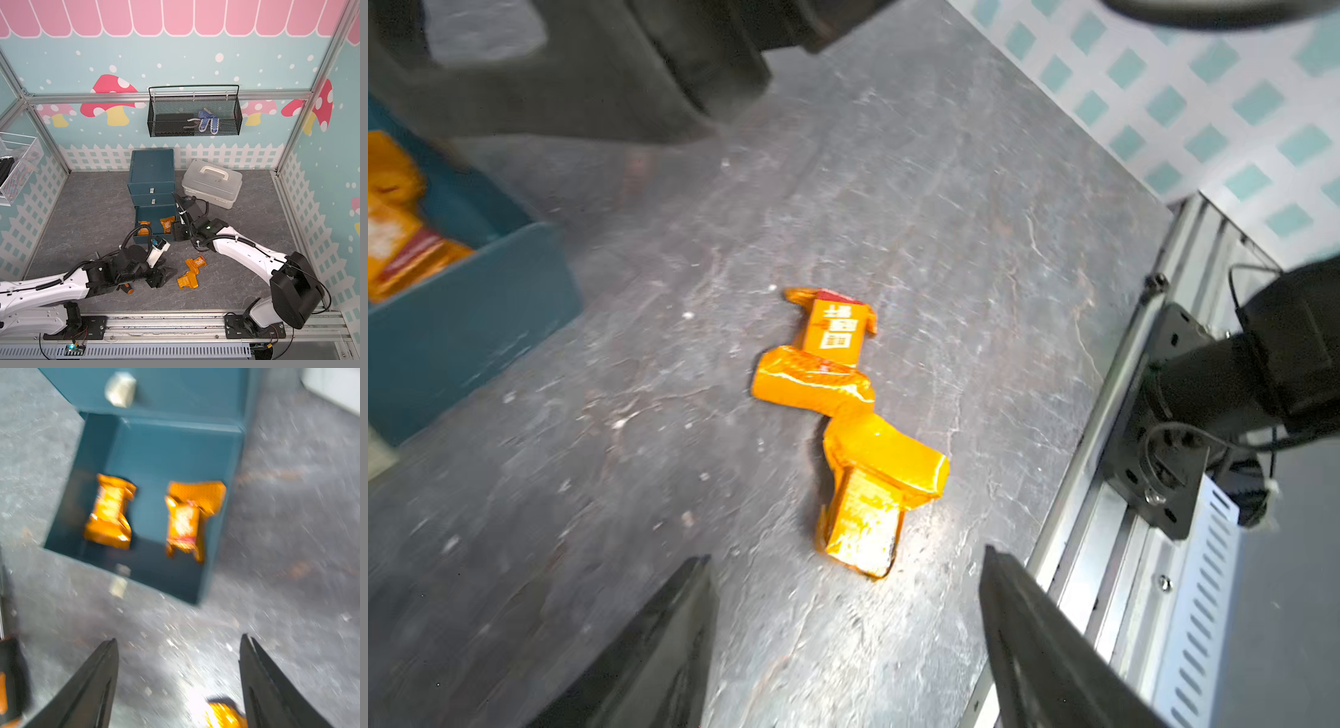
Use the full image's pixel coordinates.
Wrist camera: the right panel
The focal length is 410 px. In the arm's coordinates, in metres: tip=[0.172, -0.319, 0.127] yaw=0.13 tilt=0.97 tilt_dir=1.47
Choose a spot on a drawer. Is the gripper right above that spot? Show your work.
Drawer: pixel (411, 340)
Where the gripper would land: (766, 577)
Gap right in the picture ≈ -0.141 m
Gap up in the picture ≈ 0.073 m
Picture right, in the arm's axes = (cos(yaw), sin(yaw)) = (cos(0.13), sin(0.13)) = (0.992, 0.130)
Picture up, in the arm's axes = (-sin(yaw), cos(yaw)) = (-0.130, 0.992)
Move = gap right × picture right + gap up × picture up = -0.141 × (0.992, 0.130) + 0.073 × (-0.130, 0.992) = (-0.149, 0.054) m
Target = tip + move = (0.172, -0.319) + (-0.149, 0.054) = (0.023, -0.265) m
Length of the move = √((-0.149)² + 0.054²) = 0.158 m
Lined up (within 0.02 m)? 0.158 ≥ 0.02, so no
